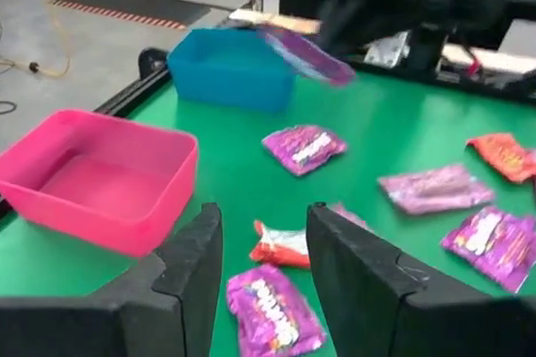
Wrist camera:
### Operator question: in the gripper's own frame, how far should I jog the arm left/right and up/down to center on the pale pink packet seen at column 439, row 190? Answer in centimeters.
21.9 centimeters right, 11.9 centimeters down

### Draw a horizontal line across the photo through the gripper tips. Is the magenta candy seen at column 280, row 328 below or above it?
below

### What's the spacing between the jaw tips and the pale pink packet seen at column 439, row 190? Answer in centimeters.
36.9 centimeters

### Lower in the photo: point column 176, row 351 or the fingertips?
point column 176, row 351

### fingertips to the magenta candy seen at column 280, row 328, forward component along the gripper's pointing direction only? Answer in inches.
5.2 inches

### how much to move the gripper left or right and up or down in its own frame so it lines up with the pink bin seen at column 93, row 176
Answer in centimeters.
17.6 centimeters left, 11.8 centimeters down

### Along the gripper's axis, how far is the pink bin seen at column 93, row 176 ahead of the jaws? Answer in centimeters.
30.6 centimeters

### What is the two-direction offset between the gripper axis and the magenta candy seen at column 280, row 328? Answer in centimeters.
2.8 centimeters right, 17.4 centimeters down

